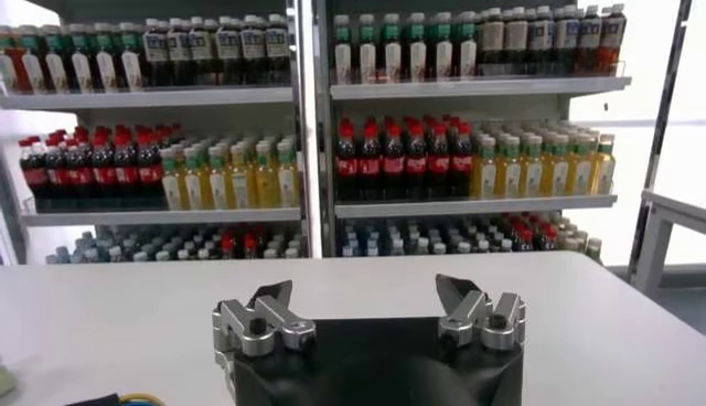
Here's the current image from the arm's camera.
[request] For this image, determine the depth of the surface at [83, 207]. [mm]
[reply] 1152
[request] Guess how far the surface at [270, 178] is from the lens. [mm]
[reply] 1135
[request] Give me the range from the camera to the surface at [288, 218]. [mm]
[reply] 1133
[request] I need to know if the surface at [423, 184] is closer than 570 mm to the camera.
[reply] No.
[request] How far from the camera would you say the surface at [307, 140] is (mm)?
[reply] 976
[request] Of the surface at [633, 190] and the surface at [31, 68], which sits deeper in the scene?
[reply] surface at [633, 190]
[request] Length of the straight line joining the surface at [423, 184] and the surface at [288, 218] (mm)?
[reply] 433
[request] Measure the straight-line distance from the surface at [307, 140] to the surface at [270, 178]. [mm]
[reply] 226
